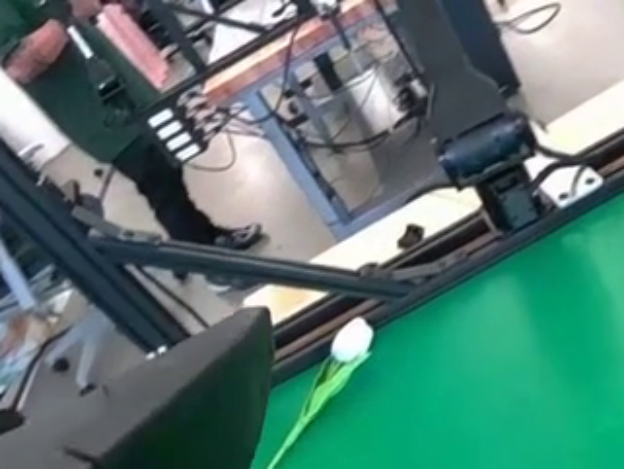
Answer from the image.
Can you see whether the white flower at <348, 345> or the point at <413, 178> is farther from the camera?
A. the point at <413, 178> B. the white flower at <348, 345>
A
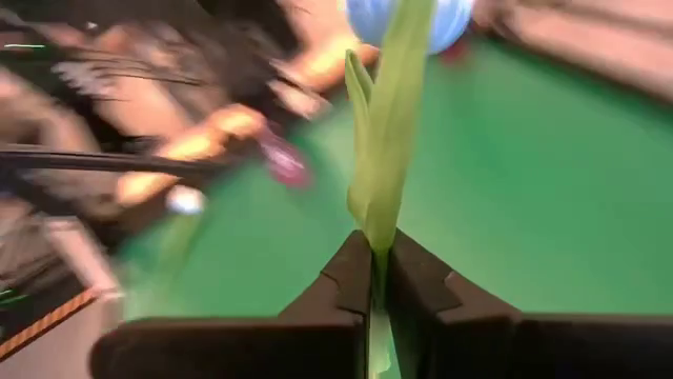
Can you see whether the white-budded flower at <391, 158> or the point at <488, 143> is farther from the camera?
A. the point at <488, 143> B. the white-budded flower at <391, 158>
A
